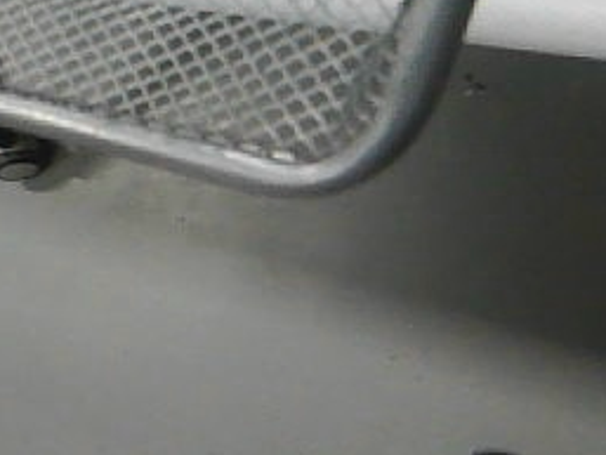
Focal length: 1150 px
> How much is the distance from the spot at (602, 418) to the spot at (145, 366)?
Options: 0.362 m | 0.227 m | 0.576 m
0.362 m
> I want to know how far the spot at (350, 376) is from the camera.
Options: 0.928 m | 1.592 m
0.928 m
> For this image, determine the depth of the spot at (314, 192).
Options: 0.161 m | 0.076 m
0.161 m
> Quick one: depth of the spot at (145, 366)?
Options: 0.975 m | 0.503 m
0.975 m
> Determine the distance from the spot at (350, 376) to the spot at (48, 378).
Options: 2.053 m | 1.046 m | 0.533 m | 0.271 m
0.271 m
> distance from camera to the spot at (602, 418)?
Options: 1.576 m | 0.890 m
0.890 m
> how far the spot at (232, 366) from the spot at (88, 432)
Options: 0.573 m | 0.072 m | 0.144 m | 0.287 m
0.144 m
